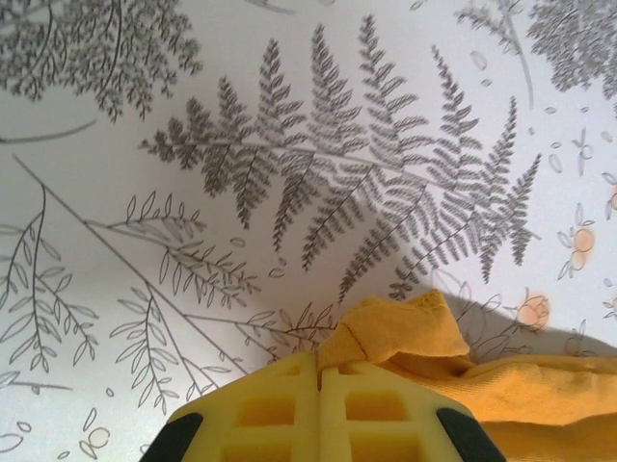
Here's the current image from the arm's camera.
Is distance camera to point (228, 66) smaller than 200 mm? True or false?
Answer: True
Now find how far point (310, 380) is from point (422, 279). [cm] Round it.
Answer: 9 cm
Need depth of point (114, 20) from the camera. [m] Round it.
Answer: 0.11 m
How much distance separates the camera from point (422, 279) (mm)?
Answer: 148 mm
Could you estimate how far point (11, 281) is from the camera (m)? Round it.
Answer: 0.10 m
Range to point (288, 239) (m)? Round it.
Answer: 0.13 m
